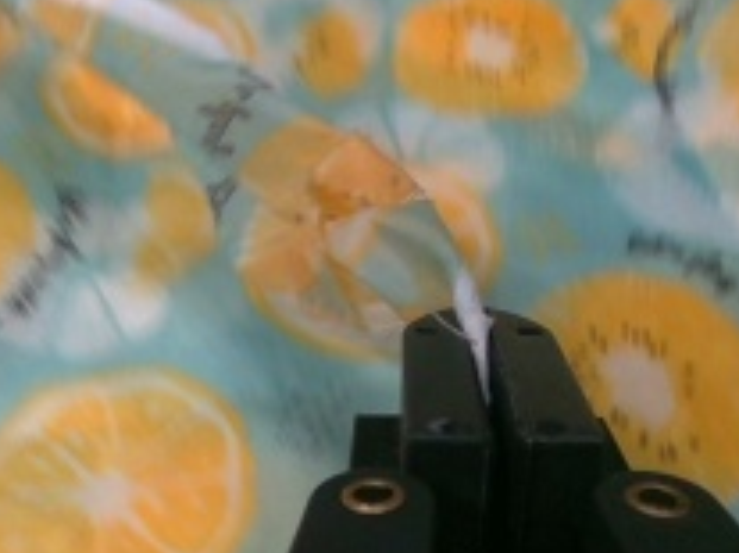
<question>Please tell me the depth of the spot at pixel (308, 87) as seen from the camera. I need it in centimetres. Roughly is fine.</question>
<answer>17 centimetres</answer>
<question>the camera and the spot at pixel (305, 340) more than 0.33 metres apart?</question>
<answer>no</answer>
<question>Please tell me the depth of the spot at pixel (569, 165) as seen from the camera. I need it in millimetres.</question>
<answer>160 millimetres</answer>
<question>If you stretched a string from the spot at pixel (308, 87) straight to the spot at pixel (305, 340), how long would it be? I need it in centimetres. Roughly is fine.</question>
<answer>7 centimetres</answer>
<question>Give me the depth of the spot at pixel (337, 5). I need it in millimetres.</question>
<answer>187 millimetres</answer>
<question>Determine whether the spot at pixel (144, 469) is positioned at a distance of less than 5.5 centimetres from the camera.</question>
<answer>no</answer>
